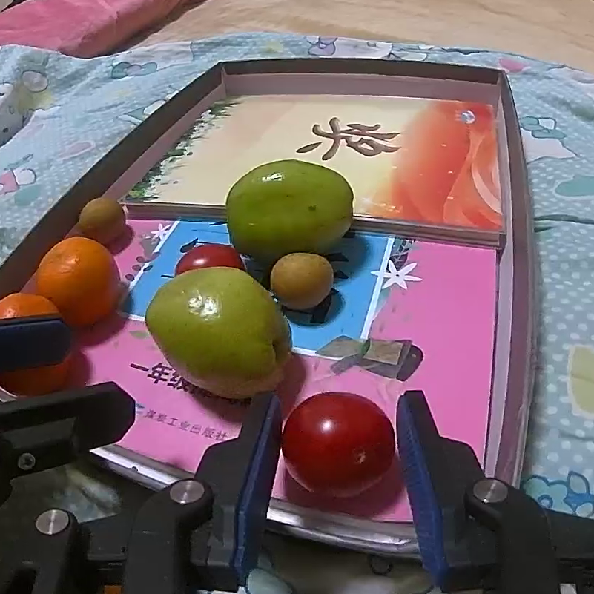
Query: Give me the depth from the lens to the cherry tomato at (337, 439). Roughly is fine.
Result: Approximately 0.11 m.
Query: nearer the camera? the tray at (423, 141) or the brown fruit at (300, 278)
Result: The brown fruit.
